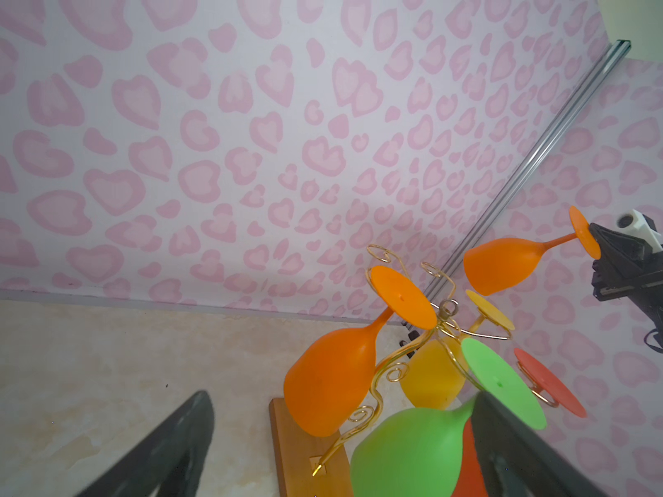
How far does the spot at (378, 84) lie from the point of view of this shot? 530 millimetres.
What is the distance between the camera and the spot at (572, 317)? 693 millimetres.
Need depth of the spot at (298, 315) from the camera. 741 millimetres.
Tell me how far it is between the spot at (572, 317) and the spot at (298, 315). 706 millimetres.
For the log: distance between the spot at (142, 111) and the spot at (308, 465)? 545 millimetres.
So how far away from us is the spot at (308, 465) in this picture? 425 millimetres.
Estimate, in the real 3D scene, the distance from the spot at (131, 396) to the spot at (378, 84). 628 millimetres.
